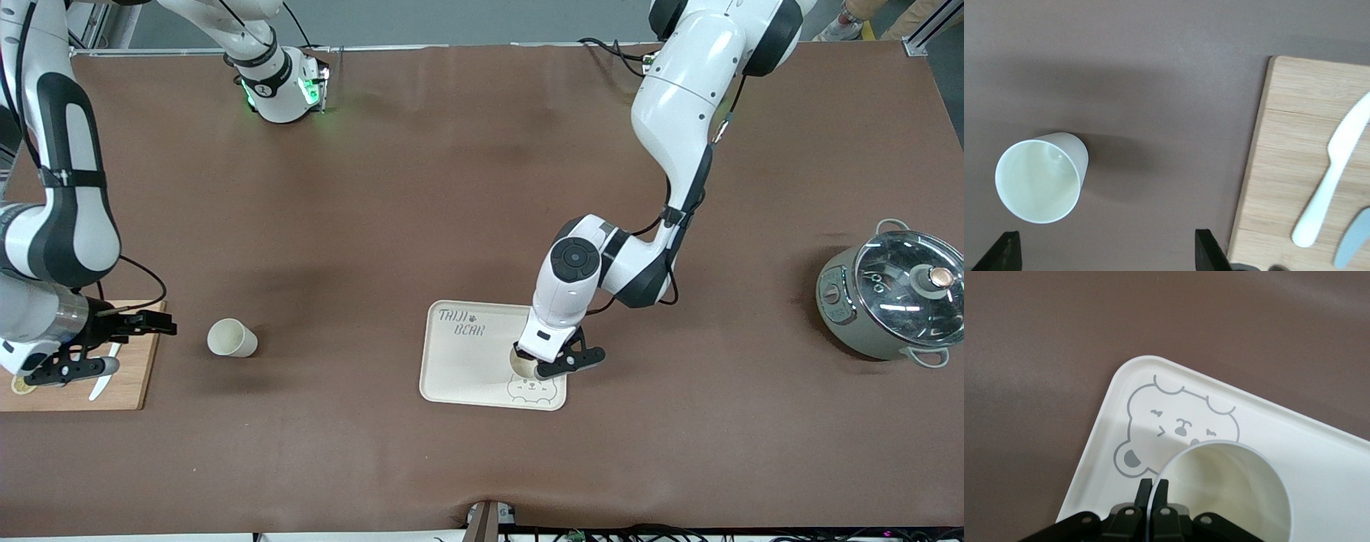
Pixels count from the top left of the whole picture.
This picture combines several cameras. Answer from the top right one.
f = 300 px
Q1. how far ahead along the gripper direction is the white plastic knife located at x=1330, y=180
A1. I'd say 12.7 cm.

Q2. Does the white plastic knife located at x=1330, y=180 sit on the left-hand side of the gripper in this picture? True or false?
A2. False.

